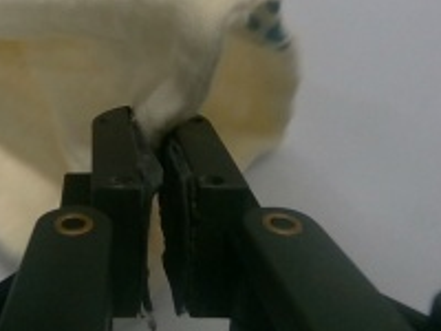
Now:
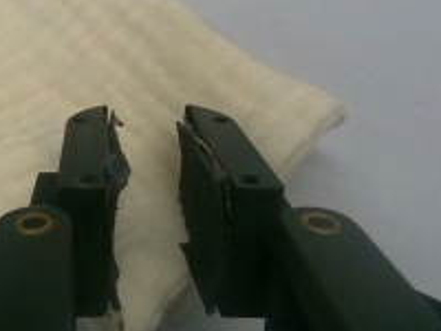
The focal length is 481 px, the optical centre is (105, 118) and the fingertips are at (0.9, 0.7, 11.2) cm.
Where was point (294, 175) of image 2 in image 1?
[252, 174]
